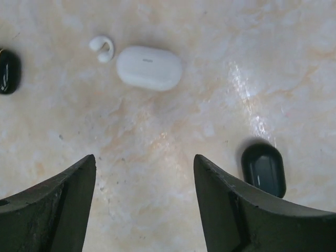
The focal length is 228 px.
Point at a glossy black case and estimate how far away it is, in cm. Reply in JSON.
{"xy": [1, 70], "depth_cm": 25.1}
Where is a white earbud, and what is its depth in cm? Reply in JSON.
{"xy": [102, 48], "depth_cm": 24.6}
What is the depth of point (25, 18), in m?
0.26
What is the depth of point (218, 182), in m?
0.10
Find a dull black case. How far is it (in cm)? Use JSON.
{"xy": [264, 169], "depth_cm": 22.6}
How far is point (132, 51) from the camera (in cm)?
22.4
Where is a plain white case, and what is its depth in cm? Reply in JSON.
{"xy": [149, 68], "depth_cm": 22.2}
